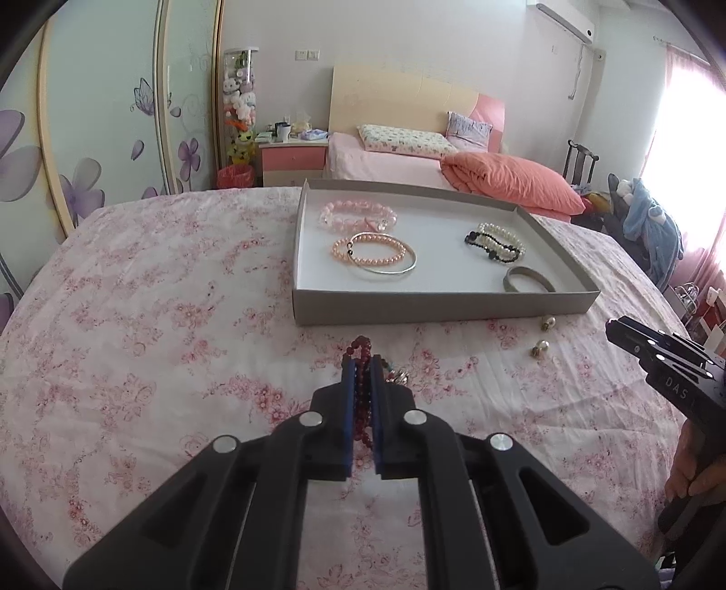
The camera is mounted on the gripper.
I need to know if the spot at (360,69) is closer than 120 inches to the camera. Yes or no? yes
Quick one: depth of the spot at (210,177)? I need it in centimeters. 172.4 centimeters
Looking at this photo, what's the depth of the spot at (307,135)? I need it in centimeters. 168.4 centimeters
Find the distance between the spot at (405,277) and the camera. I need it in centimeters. 25.5 centimeters
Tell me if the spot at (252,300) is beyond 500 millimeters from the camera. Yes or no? no
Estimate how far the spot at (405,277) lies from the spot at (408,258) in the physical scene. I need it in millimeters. 31 millimeters
